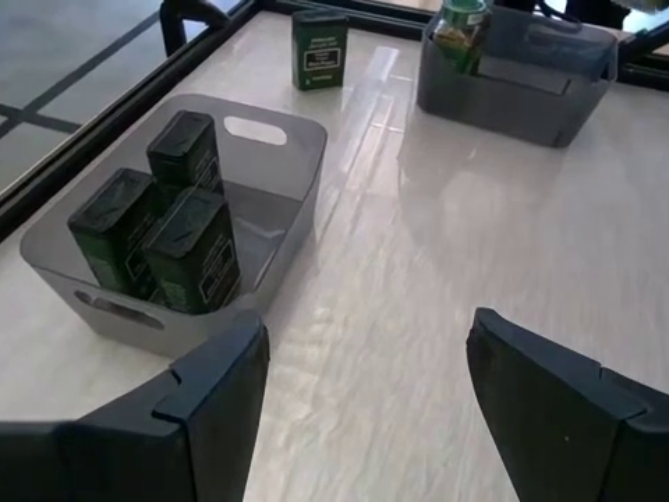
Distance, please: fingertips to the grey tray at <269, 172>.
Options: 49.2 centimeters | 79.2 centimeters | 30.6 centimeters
30.6 centimeters
